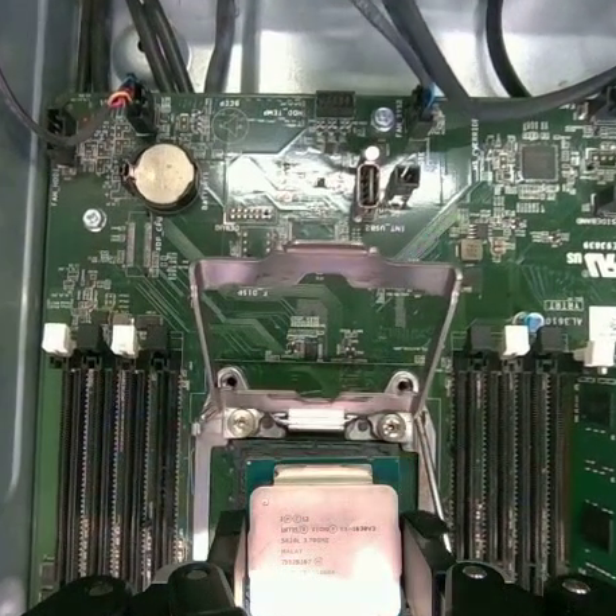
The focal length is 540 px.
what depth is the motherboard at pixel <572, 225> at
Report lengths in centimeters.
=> 17.3 cm
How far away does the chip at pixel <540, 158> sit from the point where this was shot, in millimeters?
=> 175 mm
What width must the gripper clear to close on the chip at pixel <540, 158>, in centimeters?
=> 1.2 cm
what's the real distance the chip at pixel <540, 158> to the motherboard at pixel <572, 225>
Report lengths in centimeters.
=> 2.5 cm
